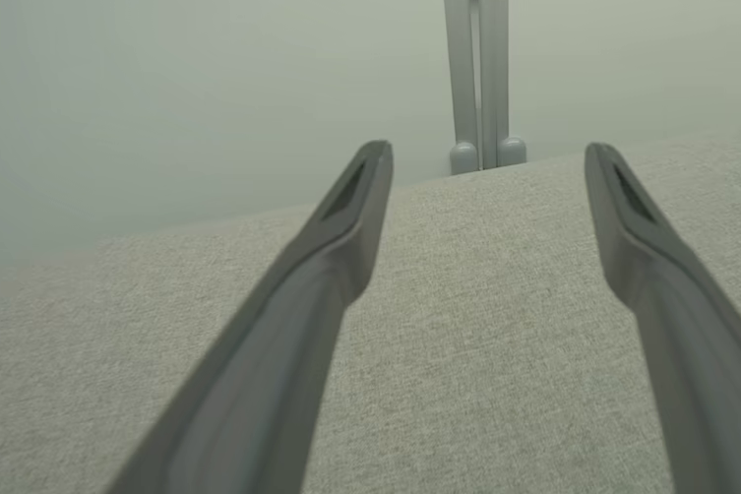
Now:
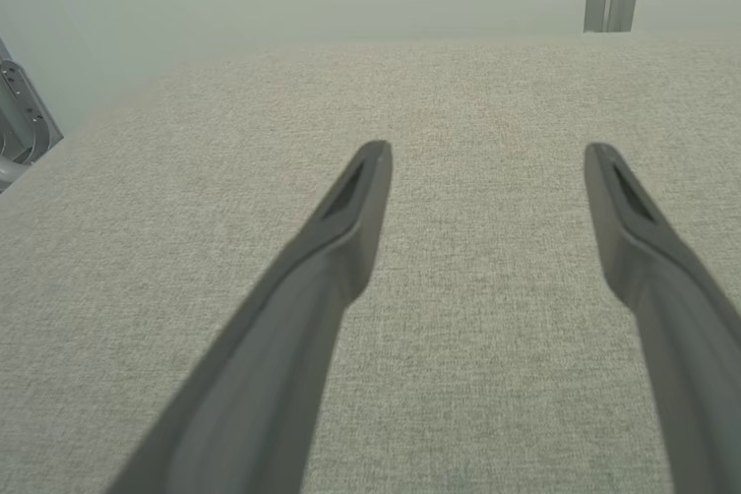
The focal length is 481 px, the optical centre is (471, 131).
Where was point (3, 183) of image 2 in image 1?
out of view
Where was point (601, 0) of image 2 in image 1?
[470, 106]
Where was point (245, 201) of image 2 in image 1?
out of view
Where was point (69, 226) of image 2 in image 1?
out of view
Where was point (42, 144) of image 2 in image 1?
out of view
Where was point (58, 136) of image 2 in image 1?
out of view
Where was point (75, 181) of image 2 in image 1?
out of view
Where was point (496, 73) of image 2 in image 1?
hidden
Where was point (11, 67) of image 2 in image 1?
out of view
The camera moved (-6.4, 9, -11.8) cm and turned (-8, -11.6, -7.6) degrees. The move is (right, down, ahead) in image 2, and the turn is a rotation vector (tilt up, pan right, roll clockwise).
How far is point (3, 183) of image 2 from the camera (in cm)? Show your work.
Match in image 1: out of view, so can't triangulate
Estimated depth ≈ 76.9 cm
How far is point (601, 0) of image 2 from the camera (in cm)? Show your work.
Match in image 1: (470, 106)
Lens distortion: small
Corrected for the turn = (470, 106) rotated by (8, 11.6, 7.6) degrees = (577, 43)
Shift in y = 43 - 0 = 43 px
Pixels from centre = 43 - 131 = -88 px
Depth = (focal length * move down - pixels from centre * move ahead) / shift = (481 * 9 - (-88) * (-11.8)) / 43 = (4329 - 1038.4) / 43 = 3290.6 / 43 = 76.5 cm
